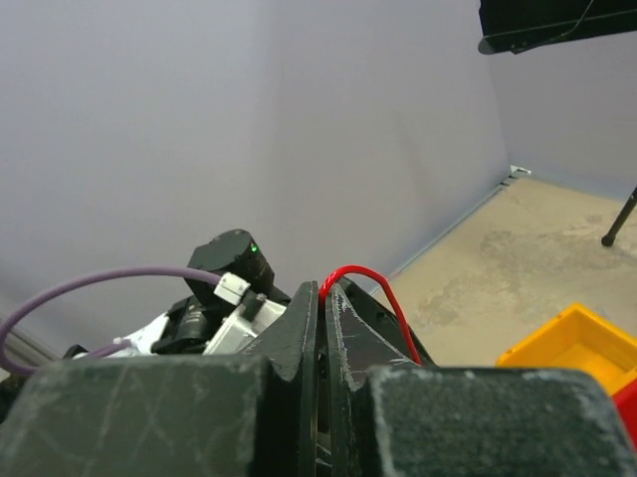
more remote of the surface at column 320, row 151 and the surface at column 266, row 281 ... The surface at column 320, row 151
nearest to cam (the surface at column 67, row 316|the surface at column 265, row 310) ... The surface at column 265, row 310
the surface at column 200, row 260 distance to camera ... 34 centimetres
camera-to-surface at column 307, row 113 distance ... 72 centimetres
